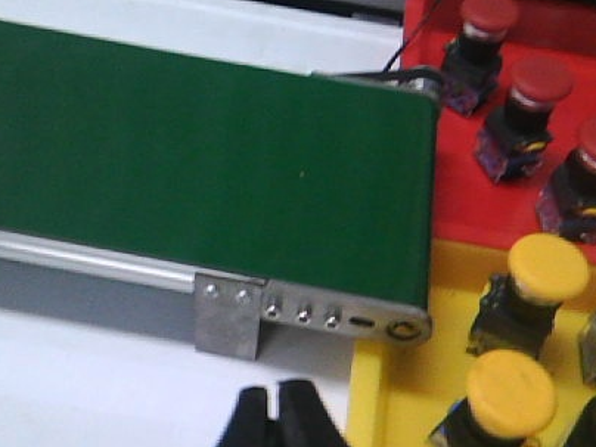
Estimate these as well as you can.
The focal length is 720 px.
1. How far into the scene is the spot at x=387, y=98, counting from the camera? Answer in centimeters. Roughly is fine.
43 cm or so.
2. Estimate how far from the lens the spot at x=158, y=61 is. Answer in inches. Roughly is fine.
Approximately 17 in.
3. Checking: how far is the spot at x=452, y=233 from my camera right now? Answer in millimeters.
It's 422 mm away.
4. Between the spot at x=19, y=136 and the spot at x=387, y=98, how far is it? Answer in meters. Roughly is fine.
Somewhere around 0.21 m.
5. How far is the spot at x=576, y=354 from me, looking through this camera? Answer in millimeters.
Somewhere near 415 mm.
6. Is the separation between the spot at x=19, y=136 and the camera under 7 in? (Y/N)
N.
